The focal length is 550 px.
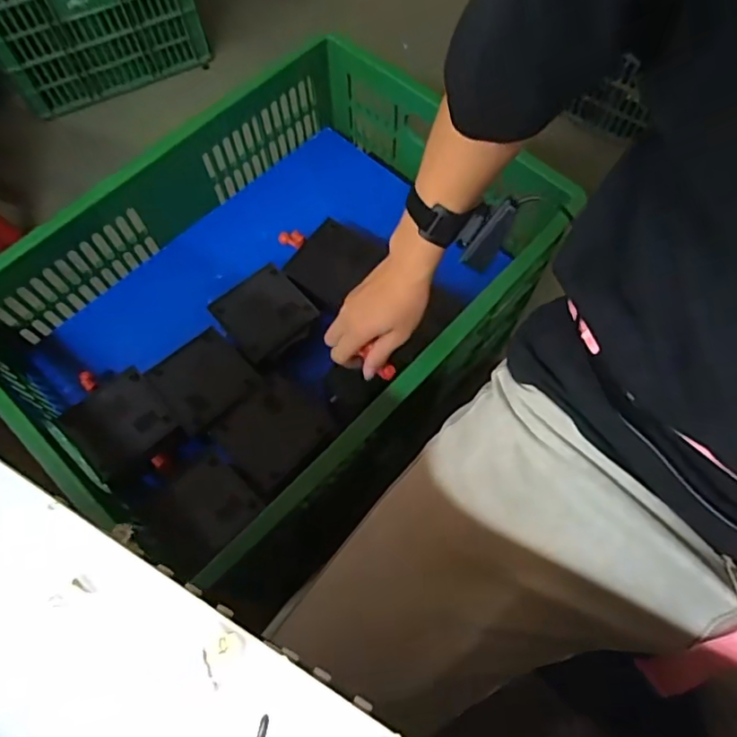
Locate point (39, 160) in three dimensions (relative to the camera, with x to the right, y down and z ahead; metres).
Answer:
(-0.726, -0.458, 1.222)

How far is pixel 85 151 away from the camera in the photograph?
1.271 metres

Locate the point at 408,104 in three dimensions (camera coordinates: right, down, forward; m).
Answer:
(0.056, -0.370, 0.778)

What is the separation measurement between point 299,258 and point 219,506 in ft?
1.126

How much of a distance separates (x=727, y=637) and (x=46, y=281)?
79.3cm

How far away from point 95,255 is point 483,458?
60.7cm

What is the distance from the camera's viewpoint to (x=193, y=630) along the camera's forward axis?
215 mm

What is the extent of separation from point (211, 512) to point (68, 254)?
394 millimetres

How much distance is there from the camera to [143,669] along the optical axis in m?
0.209

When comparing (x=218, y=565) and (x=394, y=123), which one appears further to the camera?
(x=394, y=123)

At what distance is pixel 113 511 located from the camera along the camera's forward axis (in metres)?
0.609

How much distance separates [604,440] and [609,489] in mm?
33

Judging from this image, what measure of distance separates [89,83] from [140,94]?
0.110m

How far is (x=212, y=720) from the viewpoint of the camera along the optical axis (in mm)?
202

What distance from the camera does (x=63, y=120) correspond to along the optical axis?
125.8 cm

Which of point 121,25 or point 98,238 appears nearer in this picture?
point 98,238

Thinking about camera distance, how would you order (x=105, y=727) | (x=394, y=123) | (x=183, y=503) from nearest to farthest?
(x=105, y=727)
(x=183, y=503)
(x=394, y=123)

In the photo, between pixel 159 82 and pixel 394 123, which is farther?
pixel 159 82

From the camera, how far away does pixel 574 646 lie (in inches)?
15.84

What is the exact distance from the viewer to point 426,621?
388 mm

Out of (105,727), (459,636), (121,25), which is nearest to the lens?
(105,727)

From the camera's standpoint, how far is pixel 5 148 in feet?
3.855

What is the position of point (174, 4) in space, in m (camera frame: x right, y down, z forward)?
(-0.428, -0.803, 1.221)
